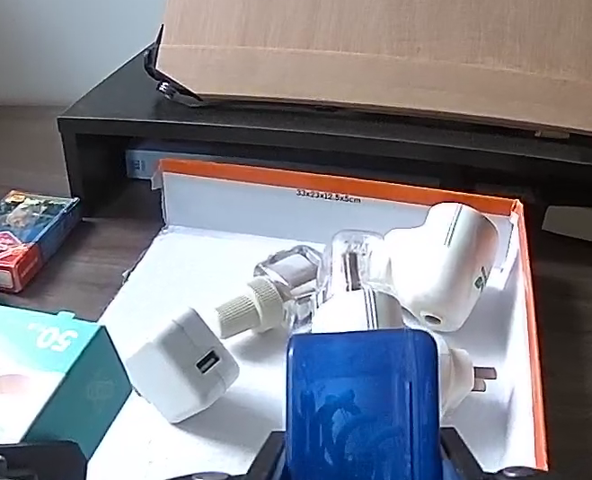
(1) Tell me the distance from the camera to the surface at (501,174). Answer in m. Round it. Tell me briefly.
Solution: 0.40 metres from the camera.
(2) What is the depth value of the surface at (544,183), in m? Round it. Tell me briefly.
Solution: Around 0.40 metres.
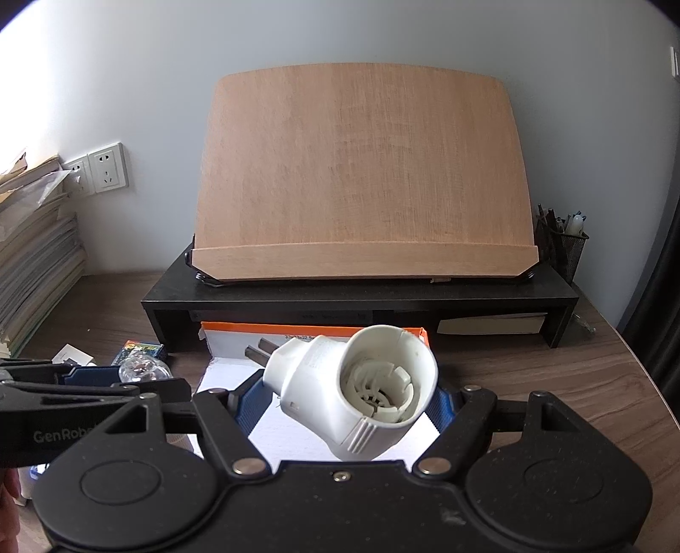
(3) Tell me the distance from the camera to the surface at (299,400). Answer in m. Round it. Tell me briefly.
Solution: 0.11 metres from the camera.
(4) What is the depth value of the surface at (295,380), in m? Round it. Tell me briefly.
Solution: Around 0.11 metres.
